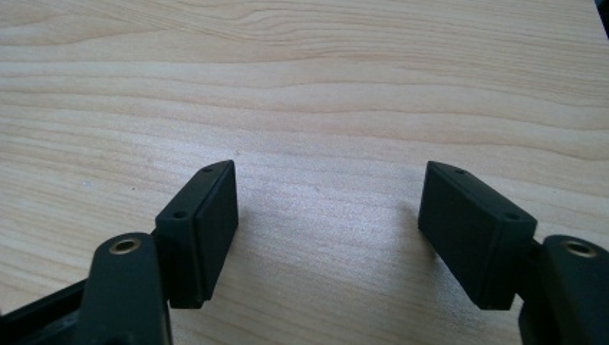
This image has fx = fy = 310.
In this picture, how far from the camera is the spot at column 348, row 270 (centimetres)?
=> 10.1 centimetres.
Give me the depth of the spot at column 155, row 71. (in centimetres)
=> 14.2 centimetres.
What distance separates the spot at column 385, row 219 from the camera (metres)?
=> 0.110 metres.
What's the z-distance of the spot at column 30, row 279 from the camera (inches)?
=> 3.9 inches.
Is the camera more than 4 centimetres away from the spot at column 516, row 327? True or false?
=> True.
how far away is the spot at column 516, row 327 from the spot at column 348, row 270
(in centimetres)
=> 5.1 centimetres.
